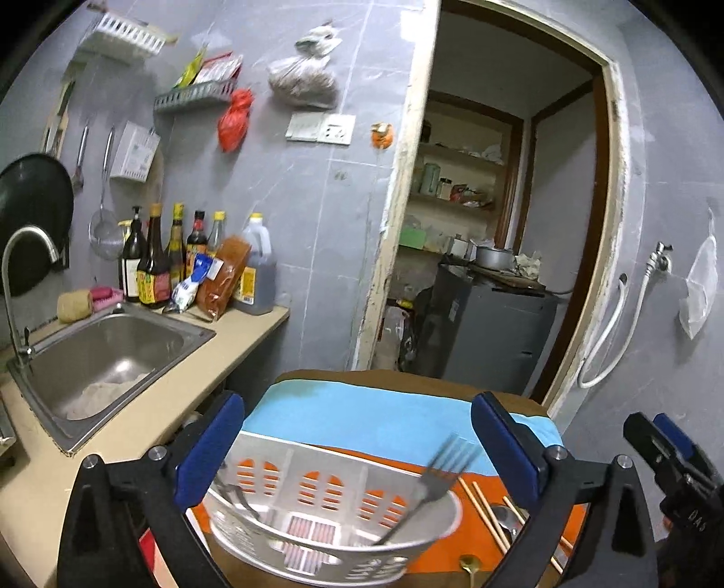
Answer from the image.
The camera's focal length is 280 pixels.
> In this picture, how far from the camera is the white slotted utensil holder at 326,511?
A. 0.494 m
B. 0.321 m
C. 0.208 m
C
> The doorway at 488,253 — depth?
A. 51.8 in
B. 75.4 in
A
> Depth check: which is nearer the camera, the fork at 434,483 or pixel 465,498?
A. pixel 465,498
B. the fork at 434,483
B
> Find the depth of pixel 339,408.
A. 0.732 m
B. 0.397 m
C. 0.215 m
B
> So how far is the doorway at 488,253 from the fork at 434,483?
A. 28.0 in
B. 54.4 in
B
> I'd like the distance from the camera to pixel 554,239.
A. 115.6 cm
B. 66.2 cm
A
